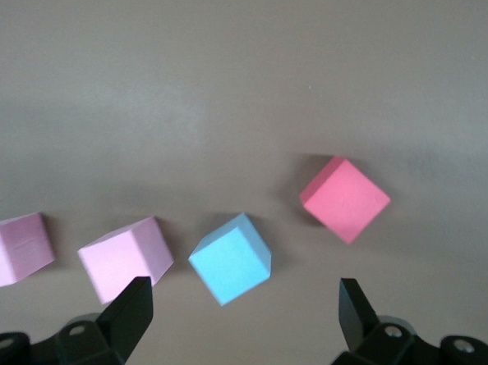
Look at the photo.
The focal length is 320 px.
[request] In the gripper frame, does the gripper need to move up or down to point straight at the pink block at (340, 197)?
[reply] Up
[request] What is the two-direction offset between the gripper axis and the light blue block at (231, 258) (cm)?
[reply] Left: 2.4 cm / down: 3.3 cm
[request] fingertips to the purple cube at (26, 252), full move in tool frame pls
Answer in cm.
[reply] Left: 25.5 cm / down: 3.9 cm / forward: 18.3 cm
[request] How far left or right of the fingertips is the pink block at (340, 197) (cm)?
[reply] Right: 8.1 cm
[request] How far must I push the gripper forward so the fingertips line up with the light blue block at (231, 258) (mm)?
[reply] 147 mm
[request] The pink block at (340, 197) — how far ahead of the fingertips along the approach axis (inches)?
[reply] 5.6 in
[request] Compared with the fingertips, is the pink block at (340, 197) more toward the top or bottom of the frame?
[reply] Top
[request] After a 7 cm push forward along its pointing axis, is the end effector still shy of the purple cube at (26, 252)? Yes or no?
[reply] Yes
